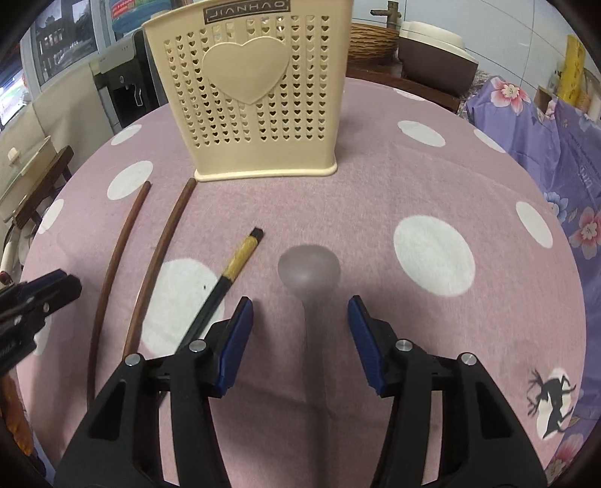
Q: Give the 3D distance separating the cream utensil holder at x=255, y=94 and the spot at pixel x=389, y=367. A rough figure will do.
A: Around 17 centimetres, point to point.
Q: Give the 3D distance separating the blurred spoon at x=310, y=270 and the spot at pixel x=321, y=123. A rough figure will do.
A: Around 11 centimetres, point to point.
Q: Give the 3D distance separating the spot at pixel x=186, y=83 and the spot at pixel x=455, y=196. A rough figure will do.
A: Around 25 centimetres, point to point.
Q: Give the 3D distance separating the spot at pixel x=281, y=223 and the spot at pixel x=216, y=338. A rough figure will do.
A: Around 10 centimetres, point to point.
Q: Need depth of the blurred spoon at x=310, y=270 from the camera. A rough figure will do.
A: It's roughly 14 centimetres from the lens.
Q: For this image, is the cream utensil holder at x=255, y=94 less than 20 centimetres away from the camera?
A: Yep
